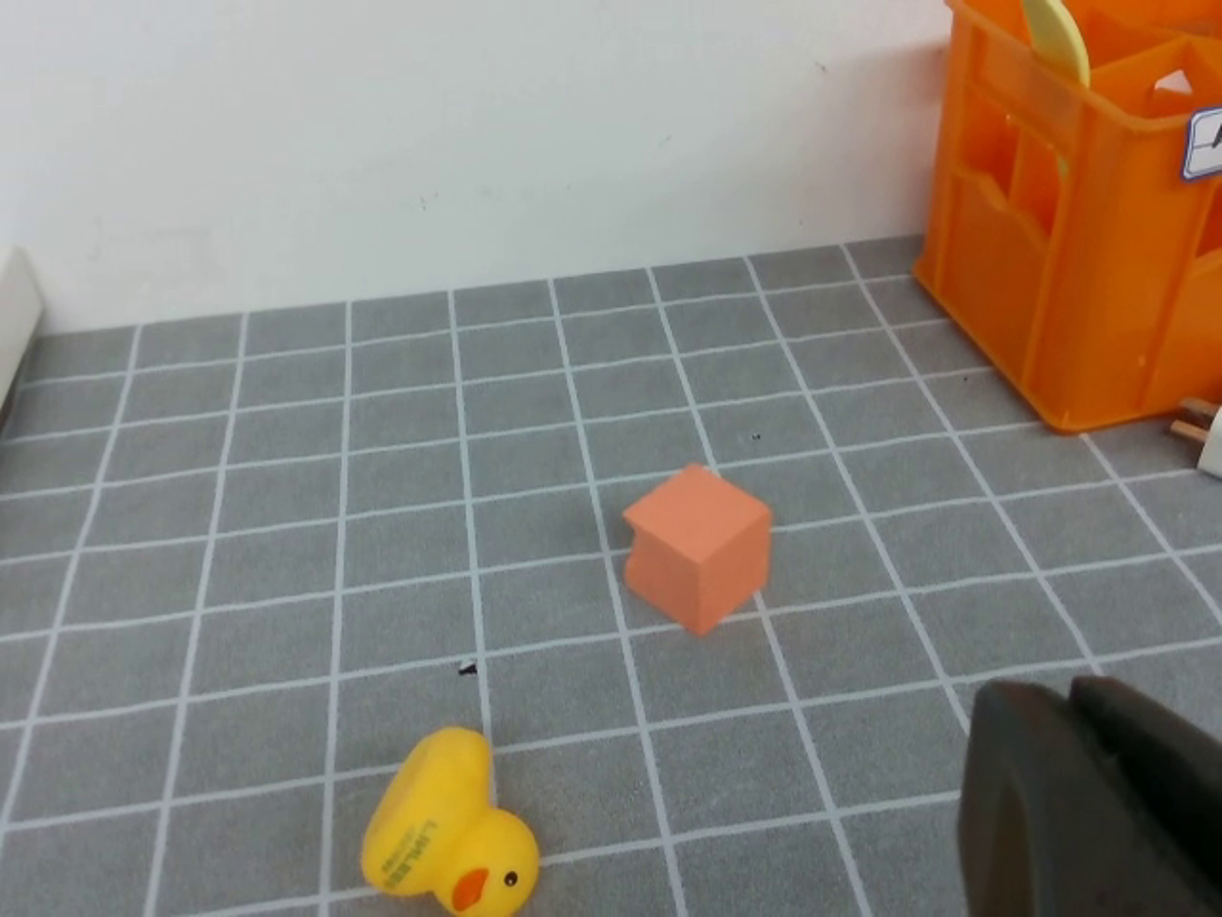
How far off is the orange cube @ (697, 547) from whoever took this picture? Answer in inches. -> 14.7 inches
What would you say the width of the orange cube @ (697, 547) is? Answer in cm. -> 5.5 centimeters
